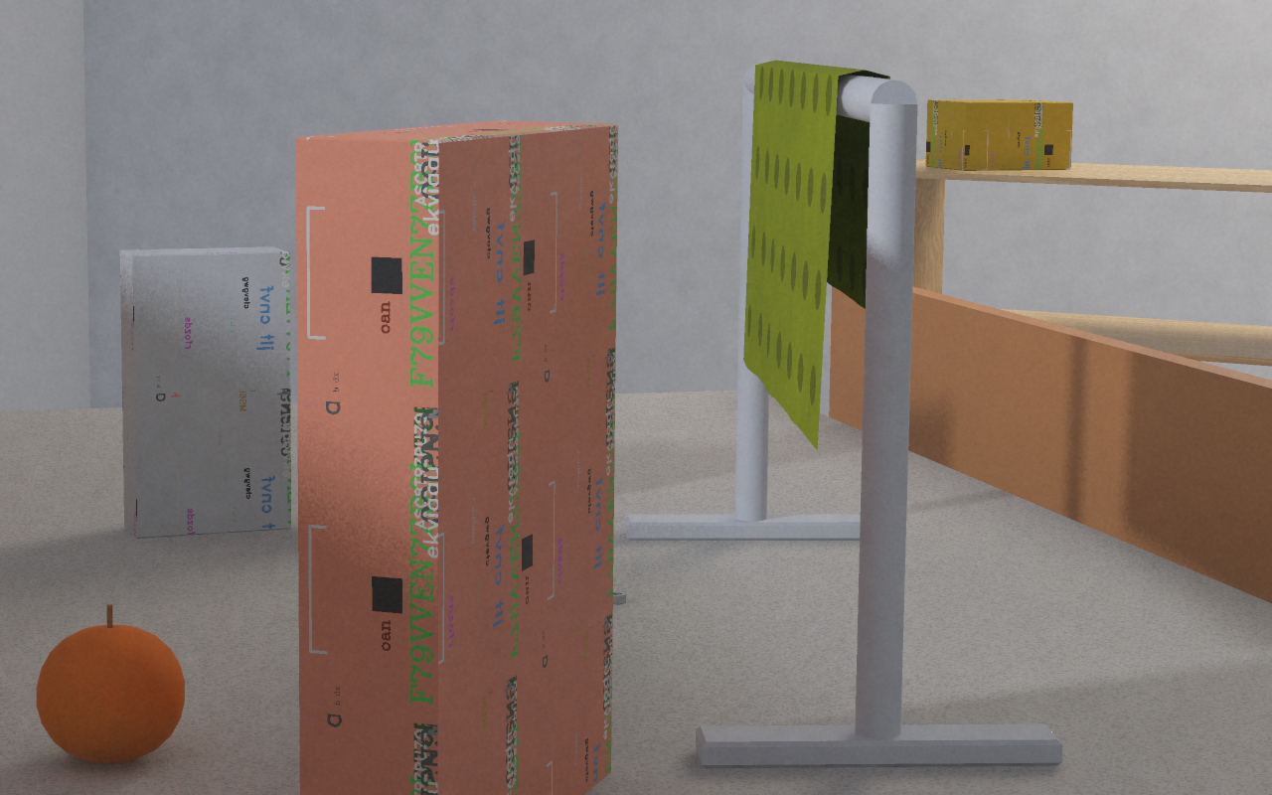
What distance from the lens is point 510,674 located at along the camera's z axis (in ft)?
3.300

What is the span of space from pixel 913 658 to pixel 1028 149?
1391 mm

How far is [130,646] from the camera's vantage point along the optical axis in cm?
112.3

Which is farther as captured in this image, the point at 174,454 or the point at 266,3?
the point at 266,3

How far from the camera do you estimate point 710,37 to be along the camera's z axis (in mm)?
4646

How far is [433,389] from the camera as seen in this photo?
921 millimetres

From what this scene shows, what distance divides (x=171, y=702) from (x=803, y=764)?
0.908 ft

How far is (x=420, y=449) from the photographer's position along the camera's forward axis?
926mm

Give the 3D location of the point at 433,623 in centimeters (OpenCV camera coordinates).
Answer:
(-7.3, 8.1, 93.3)

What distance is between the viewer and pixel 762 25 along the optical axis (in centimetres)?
459.4

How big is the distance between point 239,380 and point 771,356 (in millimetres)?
400

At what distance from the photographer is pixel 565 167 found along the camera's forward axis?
1.034m

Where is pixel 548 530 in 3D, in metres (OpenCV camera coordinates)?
(-0.035, 0.053, 1.038)

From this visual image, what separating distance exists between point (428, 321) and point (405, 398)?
2.9 cm

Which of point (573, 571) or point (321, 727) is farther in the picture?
point (573, 571)

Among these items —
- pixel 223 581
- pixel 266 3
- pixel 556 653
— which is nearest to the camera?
pixel 556 653

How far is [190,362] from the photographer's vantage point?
64.21 inches
